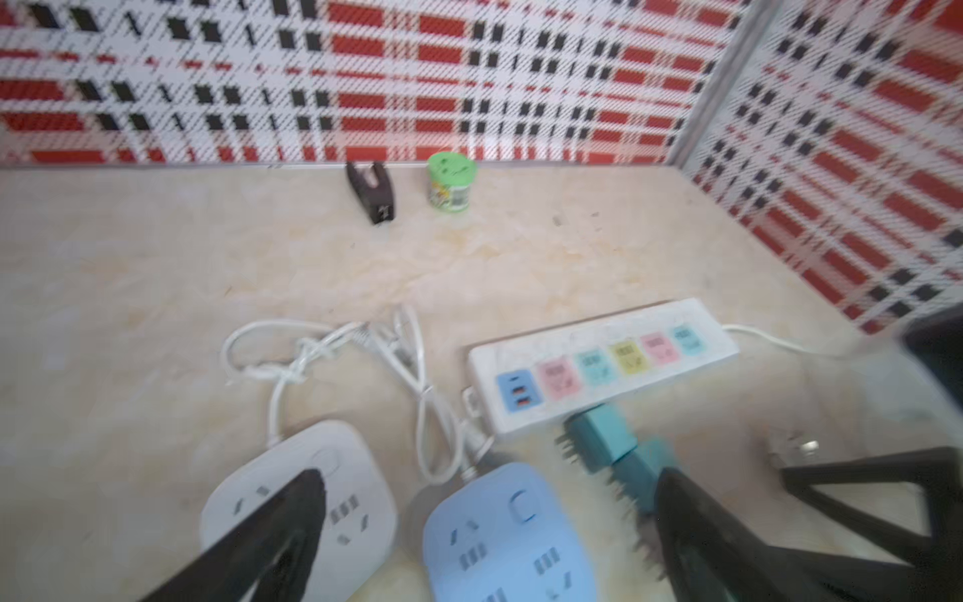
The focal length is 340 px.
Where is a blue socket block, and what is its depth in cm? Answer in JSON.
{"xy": [597, 429], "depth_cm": 28.8}
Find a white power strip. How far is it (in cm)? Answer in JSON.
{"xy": [543, 374], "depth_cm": 30.8}
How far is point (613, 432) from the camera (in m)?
0.290
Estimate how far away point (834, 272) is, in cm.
56.8
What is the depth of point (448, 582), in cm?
20.4
